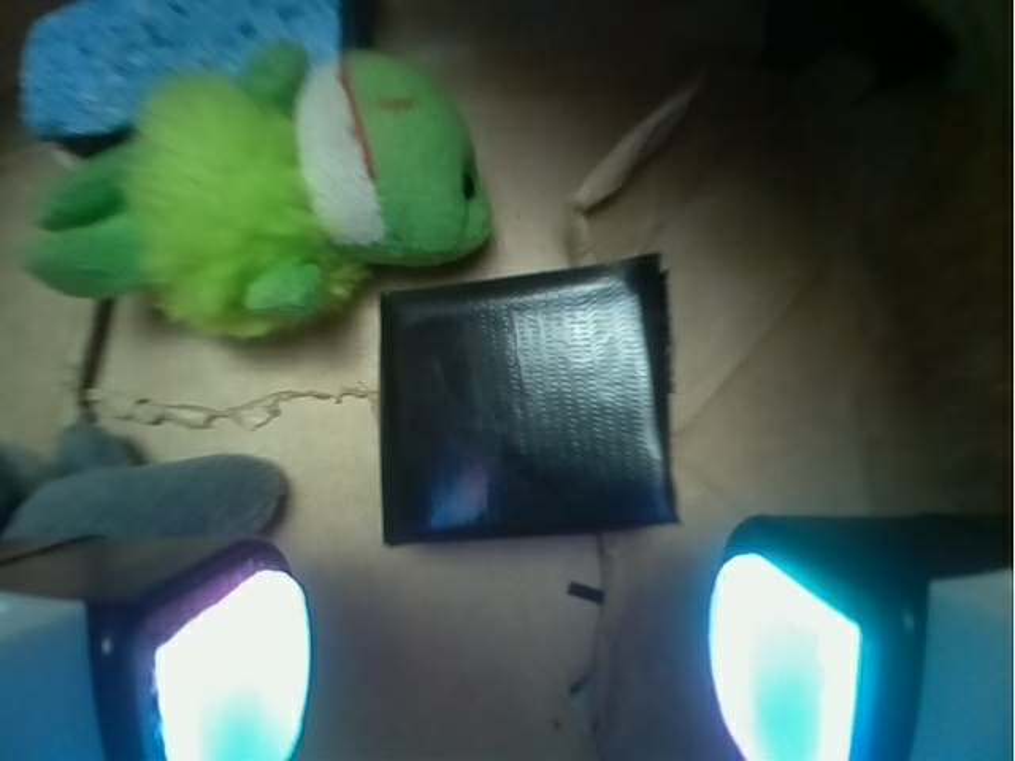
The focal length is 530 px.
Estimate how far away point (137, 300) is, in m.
0.11
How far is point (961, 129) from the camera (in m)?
0.08
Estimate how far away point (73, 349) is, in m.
0.10
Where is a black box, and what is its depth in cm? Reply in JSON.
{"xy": [524, 397], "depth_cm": 8.0}
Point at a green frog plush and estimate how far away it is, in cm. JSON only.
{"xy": [270, 189], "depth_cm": 8.1}
